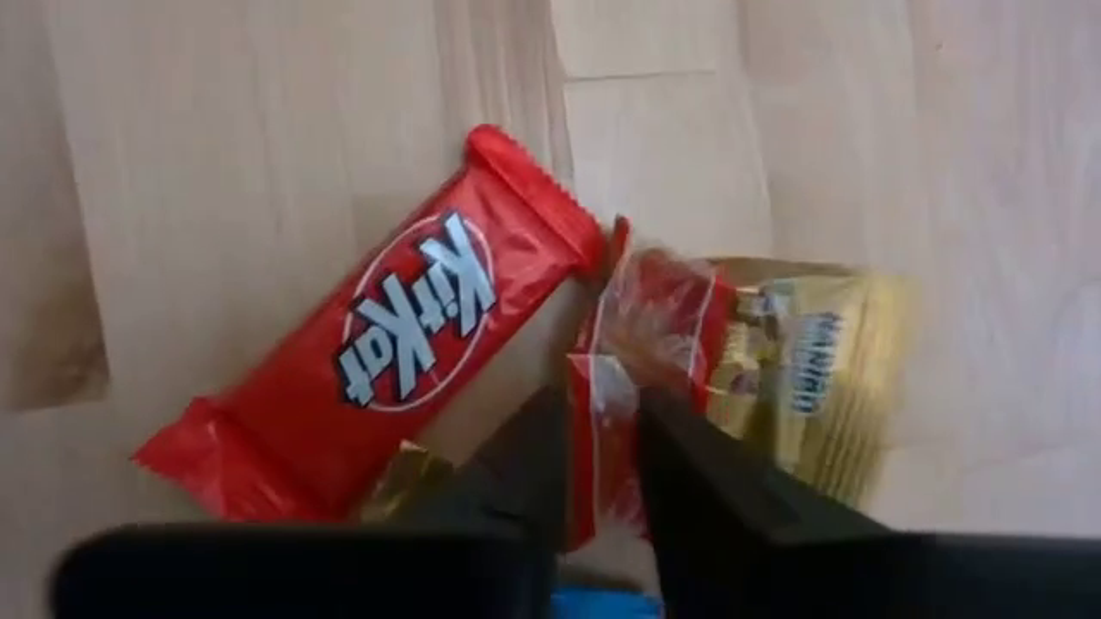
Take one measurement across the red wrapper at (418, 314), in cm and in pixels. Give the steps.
Physical span: about 8.6 cm
Edges: (214, 511), (554, 185)
Apparent span = sqrt((554 - 214)^2 + (511 - 185)^2) = 471 px
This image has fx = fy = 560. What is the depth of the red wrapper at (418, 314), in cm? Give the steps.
Distance = focal length * physical span / apparent span = 560 * 8.6 / 471 = 10.2 cm
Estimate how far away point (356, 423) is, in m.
0.102
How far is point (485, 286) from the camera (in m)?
0.108
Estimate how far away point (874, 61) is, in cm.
13.9
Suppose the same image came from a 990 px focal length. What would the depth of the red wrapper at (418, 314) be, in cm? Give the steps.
Distance = focal length * physical span / apparent span = 990 * 8.6 / 471 = 18.1 cm
